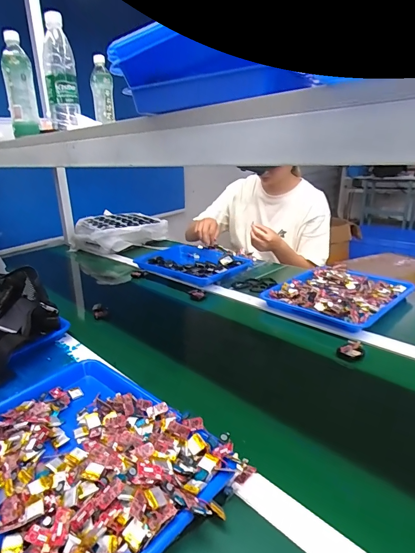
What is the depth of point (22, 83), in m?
0.771
